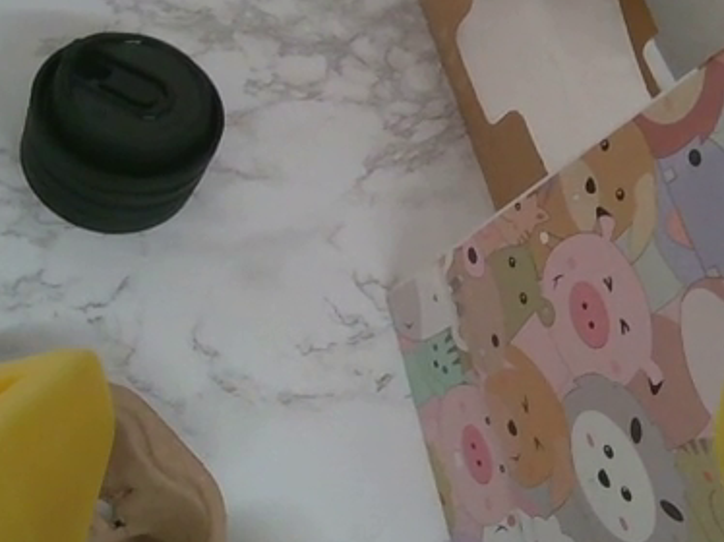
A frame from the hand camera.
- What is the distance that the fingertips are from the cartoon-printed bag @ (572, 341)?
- 229 mm
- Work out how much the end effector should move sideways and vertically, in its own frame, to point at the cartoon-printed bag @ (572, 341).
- right: 63 mm, then down: 145 mm
